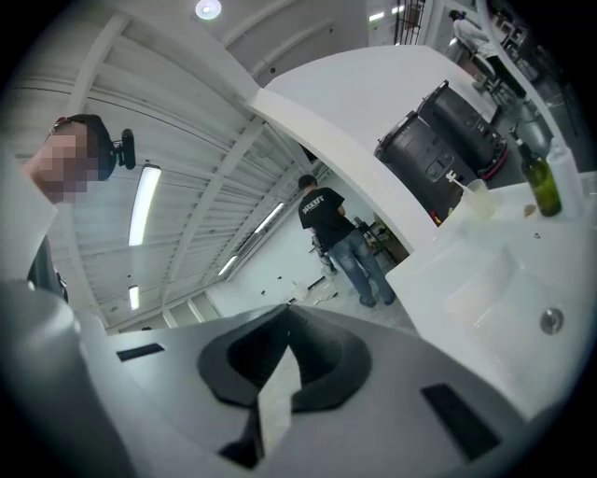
Tell me whether point x=381, y=313 is closer to the camera than point x=298, y=192. Write 1 for yes and 0 for no.

1

In this picture, how far from the camera is point x=407, y=235?

2.7 ft

Please report the distance between the lens and point x=357, y=311.

5.6 ft

Is point x=294, y=290 more than 20 ft from where the picture was taken? Write 1 for yes and 0 for no.

0

Check: point x=205, y=160 nearer than 10 ft to camera? Write 1 for yes and 0 for no.

1

